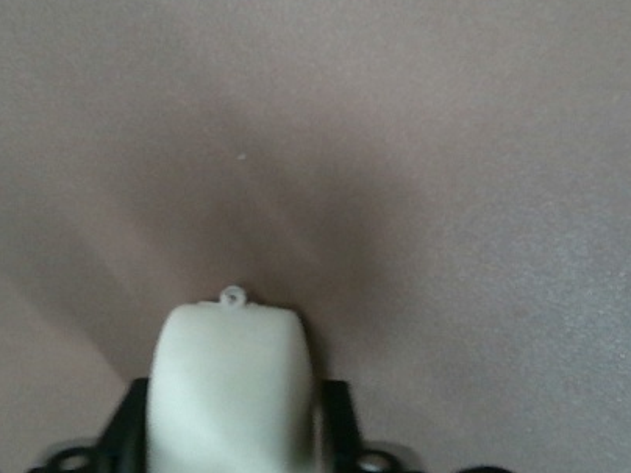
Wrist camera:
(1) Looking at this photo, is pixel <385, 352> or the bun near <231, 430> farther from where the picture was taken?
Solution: Pixel <385, 352>.
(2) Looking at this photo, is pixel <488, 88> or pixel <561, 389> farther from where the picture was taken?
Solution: Pixel <561, 389>.
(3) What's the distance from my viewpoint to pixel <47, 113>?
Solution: 0.144 m.
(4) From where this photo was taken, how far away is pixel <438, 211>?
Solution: 0.148 m.
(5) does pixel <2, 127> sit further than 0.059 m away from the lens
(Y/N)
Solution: Y.
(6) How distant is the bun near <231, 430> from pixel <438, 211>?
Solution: 0.070 m.
